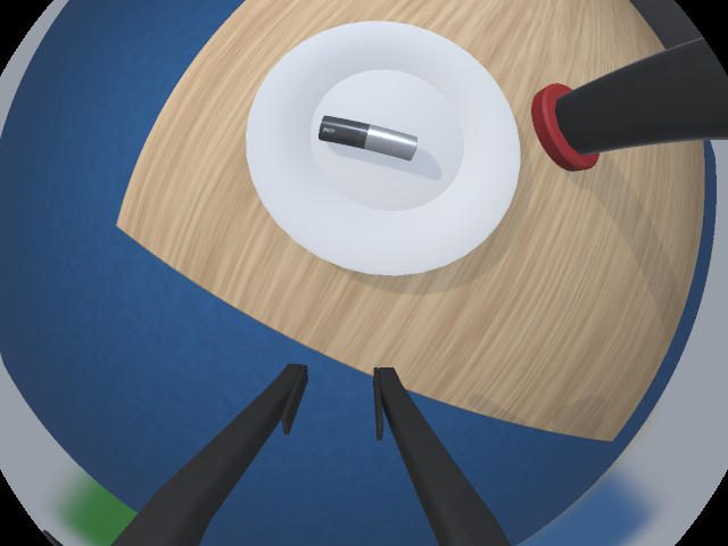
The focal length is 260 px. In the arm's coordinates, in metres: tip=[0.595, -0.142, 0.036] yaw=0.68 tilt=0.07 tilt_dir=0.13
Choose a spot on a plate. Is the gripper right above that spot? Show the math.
Plate: at (375, 189)
Spot straight below the gripper: (342, 321)
Gap right in the image ≈ 0.021 m
Gap up in the image ≈ 0.100 m
Image right, in the arm's axes = (cos(yaw), sin(yaw)) = (cos(0.68), sin(0.68)) = (0.778, 0.629)
Image up, in the arm's axes = (-sin(yaw), cos(yaw)) = (-0.629, 0.778)
Move = gap right × image right + gap up × image up = 0.021 × (0.778, 0.629) + 0.100 × (-0.629, 0.778) = (-0.047, 0.091) m
New position = tip + move = (0.595, -0.142) + (-0.047, 0.091) = (0.548, -0.051) m
Distance to move = √((-0.047)² + 0.091²) = 0.102 m
Lined up (within 0.02 m)? 0.102 ≥ 0.02, so no
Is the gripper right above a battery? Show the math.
Battery: at (367, 137)
Spot straight below the gripper: (342, 321)
Gap right in the image ≈ 0.014 m
Gap up in the image ≈ 0.132 m
Image right, in the arm's axes = (cos(yaw), sin(yaw)) = (cos(0.68), sin(0.68)) = (0.778, 0.629)
Image up, in the arm's axes = (-sin(yaw), cos(yaw)) = (-0.629, 0.778)
Move = gap right × image right + gap up × image up = 0.014 × (0.778, 0.629) + 0.132 × (-0.629, 0.778) = (-0.072, 0.112) m
New position = tip + move = (0.595, -0.142) + (-0.072, 0.112) = (0.523, -0.030) m
Distance to move = √((-0.072)² + 0.112²) = 0.133 m
Lined up (within 0.02 m)? 0.133 ≥ 0.02, so no
